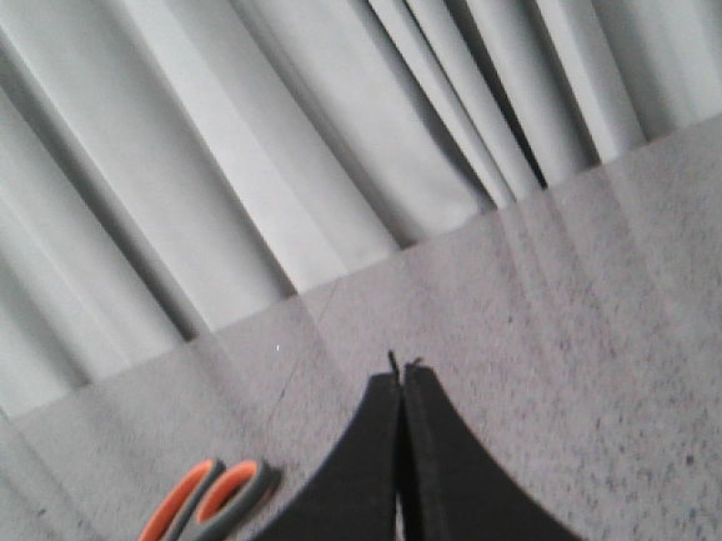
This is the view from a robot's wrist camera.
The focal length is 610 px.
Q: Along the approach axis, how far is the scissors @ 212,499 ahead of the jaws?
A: 0.177 meters
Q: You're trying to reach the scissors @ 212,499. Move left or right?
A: left
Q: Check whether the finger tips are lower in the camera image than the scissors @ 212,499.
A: no
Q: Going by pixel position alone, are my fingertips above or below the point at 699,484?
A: above
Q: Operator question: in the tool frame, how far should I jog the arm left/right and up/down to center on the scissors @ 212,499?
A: left 0.105 meters; down 0.181 meters
